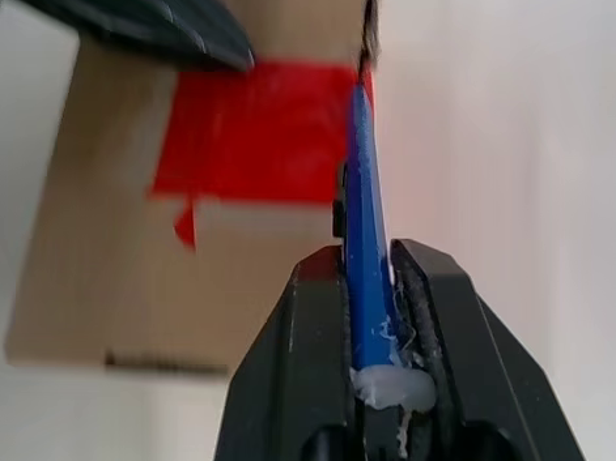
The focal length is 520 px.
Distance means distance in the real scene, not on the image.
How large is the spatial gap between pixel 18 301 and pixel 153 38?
3.13 inches

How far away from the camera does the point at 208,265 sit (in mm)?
142

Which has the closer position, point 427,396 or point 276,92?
point 427,396

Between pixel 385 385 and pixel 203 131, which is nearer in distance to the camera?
pixel 385 385

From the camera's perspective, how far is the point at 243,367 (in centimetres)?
6.5

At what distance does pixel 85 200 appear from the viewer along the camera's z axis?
14.9cm

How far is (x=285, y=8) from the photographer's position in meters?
0.16

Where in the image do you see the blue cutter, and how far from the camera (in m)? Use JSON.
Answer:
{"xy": [364, 233], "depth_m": 0.084}

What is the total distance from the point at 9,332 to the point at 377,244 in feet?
0.35

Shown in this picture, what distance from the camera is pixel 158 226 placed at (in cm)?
14.6

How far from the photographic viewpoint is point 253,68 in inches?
6.13

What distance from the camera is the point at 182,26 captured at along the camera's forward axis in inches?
5.59

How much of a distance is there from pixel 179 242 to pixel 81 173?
3.7 centimetres

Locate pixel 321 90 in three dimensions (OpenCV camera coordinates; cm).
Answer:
(0.4, -4.2, 15.3)

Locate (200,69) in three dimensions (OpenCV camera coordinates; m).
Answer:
(-0.032, -0.048, 0.155)

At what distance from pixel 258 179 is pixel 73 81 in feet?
0.22

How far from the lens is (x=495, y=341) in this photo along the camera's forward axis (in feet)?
0.21
